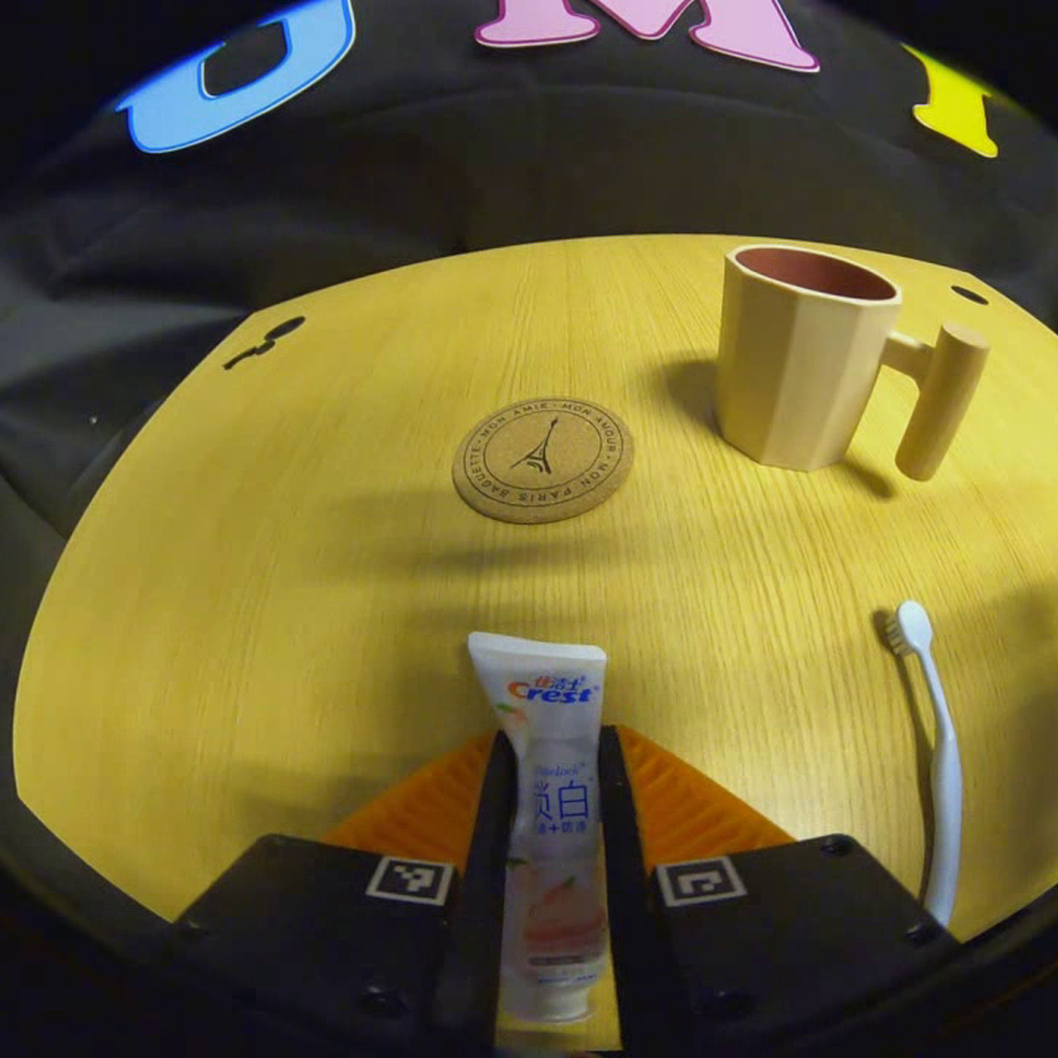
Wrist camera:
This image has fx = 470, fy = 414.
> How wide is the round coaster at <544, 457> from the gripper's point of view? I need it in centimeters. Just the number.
9.1
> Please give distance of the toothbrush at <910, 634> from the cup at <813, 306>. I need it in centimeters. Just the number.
14.4
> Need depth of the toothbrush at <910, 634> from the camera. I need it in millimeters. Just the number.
142
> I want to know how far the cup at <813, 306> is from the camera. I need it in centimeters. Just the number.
13.2
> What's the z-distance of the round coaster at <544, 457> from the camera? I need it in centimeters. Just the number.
23.3
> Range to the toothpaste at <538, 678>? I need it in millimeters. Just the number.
133
